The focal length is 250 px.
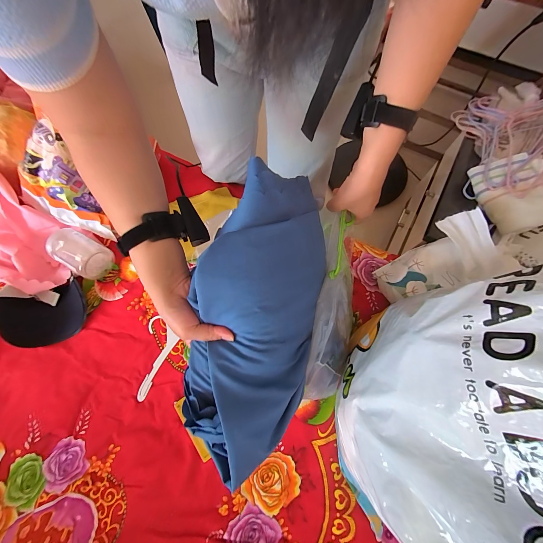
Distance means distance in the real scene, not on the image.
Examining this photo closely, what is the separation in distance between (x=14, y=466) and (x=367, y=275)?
0.846m

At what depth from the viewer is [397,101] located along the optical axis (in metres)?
0.302

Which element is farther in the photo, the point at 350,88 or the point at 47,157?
the point at 47,157

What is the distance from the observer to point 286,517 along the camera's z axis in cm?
46.5

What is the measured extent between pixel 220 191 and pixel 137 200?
1.301ft

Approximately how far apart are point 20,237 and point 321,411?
79.9 cm

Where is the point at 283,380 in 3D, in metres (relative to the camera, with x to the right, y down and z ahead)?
(0.018, 0.157, 0.356)

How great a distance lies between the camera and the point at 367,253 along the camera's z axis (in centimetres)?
61.8

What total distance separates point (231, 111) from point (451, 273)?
56.4 cm

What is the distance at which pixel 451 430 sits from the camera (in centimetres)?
24.6

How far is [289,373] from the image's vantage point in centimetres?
36.6

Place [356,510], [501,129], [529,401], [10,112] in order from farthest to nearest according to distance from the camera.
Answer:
[501,129] → [10,112] → [356,510] → [529,401]

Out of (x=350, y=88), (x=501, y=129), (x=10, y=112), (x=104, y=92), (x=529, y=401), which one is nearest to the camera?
(x=529, y=401)

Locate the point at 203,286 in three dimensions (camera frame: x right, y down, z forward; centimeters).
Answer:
(-8.0, 1.8, 29.0)

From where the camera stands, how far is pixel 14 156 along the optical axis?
55.2cm

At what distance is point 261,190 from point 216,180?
0.414 m

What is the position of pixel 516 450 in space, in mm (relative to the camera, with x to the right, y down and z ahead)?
(206, 151, 208)

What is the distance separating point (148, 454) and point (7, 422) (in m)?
0.302

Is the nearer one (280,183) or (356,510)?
(280,183)

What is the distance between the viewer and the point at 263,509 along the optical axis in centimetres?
47.4

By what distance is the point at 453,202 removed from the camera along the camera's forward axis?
60.8 cm

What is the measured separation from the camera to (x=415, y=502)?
263 millimetres

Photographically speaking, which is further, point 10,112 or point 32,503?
point 10,112
